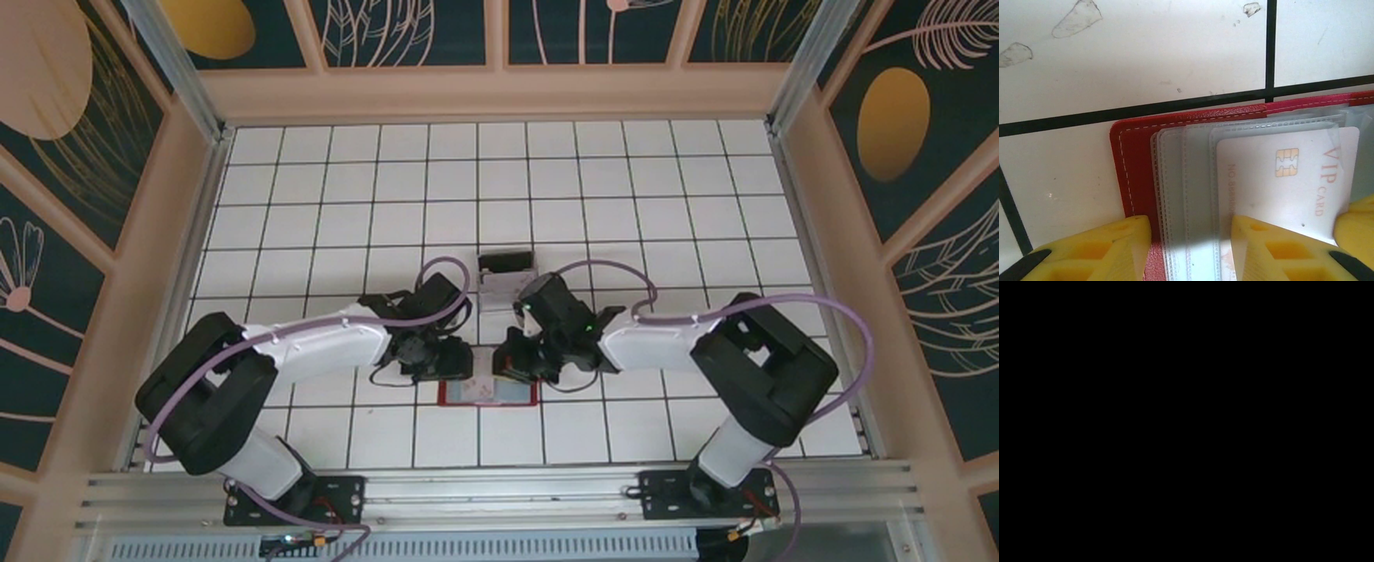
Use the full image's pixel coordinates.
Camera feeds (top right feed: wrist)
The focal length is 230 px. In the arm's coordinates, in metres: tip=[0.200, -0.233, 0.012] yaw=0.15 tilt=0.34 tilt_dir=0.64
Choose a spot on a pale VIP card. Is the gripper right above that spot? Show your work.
Pale VIP card: at (1286, 175)
Spot straight below the gripper: (1188, 226)
Error right in the picture ≈ 0.038 m
Error up in the picture ≈ 0.021 m
Picture right, in the arm's axes = (cos(yaw), sin(yaw)) = (cos(0.15), sin(0.15)) = (0.989, 0.149)
Picture up, in the arm's axes = (-sin(yaw), cos(yaw)) = (-0.149, 0.989)
Move = error right × picture right + error up × picture up = 0.038 × (0.989, 0.149) + 0.021 × (-0.149, 0.989) = (0.034, 0.026) m
Target = tip + move = (0.200, -0.233) + (0.034, 0.026) = (0.234, -0.207) m
Length of the move = √(0.034² + 0.026²) = 0.043 m
Lined up (within 0.02 m)? 0.043 ≥ 0.02, so no
